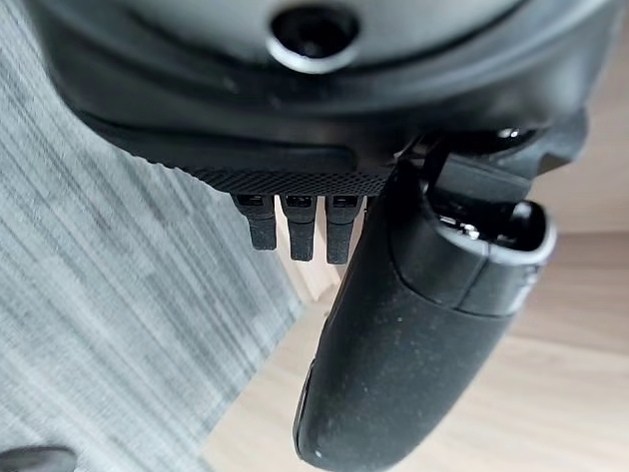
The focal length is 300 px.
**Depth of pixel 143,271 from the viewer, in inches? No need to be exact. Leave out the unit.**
22

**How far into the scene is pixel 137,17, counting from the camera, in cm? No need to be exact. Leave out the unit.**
4

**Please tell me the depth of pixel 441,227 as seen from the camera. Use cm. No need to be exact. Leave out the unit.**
5

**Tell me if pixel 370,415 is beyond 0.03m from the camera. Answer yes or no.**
yes

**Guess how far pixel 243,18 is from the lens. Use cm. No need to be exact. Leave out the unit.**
4

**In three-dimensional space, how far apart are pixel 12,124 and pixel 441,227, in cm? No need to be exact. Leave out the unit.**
63

